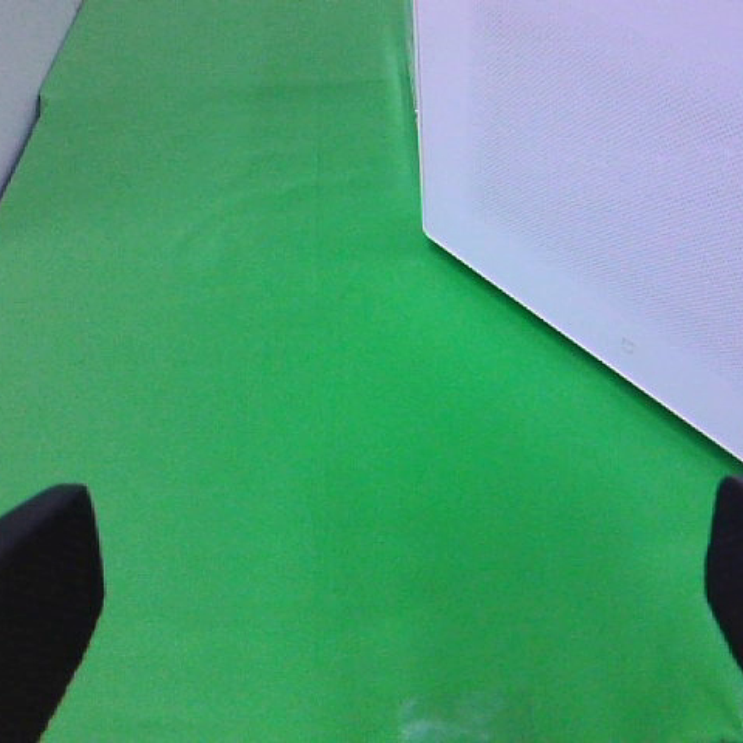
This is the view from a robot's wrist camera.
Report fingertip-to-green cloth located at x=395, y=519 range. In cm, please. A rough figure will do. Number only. 30
